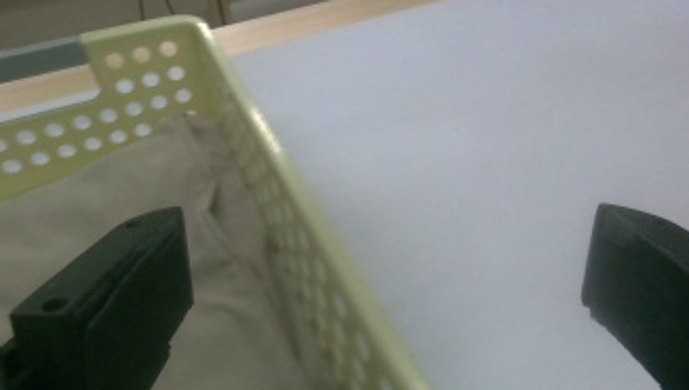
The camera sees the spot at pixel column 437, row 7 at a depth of 448 mm.
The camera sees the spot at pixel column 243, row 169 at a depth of 238 mm.
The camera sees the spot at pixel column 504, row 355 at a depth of 205 mm.
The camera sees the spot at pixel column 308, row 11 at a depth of 495 mm.
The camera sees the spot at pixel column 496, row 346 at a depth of 208 mm.
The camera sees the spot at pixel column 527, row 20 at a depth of 429 mm.
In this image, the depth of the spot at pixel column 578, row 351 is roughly 206 mm.
